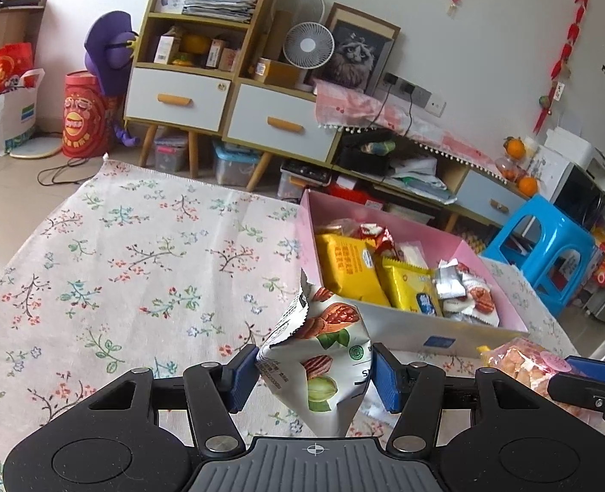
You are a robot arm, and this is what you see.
<question>Depth reading at the counter at pixel [102, 277]? [cm] Return JSON.</question>
<answer>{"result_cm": 23.9}</answer>
<question>At what distance from the camera does the surface at [403, 391] appear? [cm] Return JSON.</question>
<answer>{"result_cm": 9.1}</answer>
<question>Out of the surface at [213, 324] and the surface at [350, 0], which one is the farther away? Return JSON.</question>
<answer>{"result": "surface at [350, 0]"}</answer>
<question>Is the surface at [461, 188] further away from the camera than the surface at [376, 424]? Return JSON.</question>
<answer>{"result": true}</answer>
<question>Given 10 cm, is the surface at [341, 334] nearer the camera than that? Return JSON.</question>
<answer>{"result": false}</answer>
<question>Can you tell how far the surface at [391, 330] is from the camera? [cm] Return JSON.</question>
<answer>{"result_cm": 25.3}</answer>
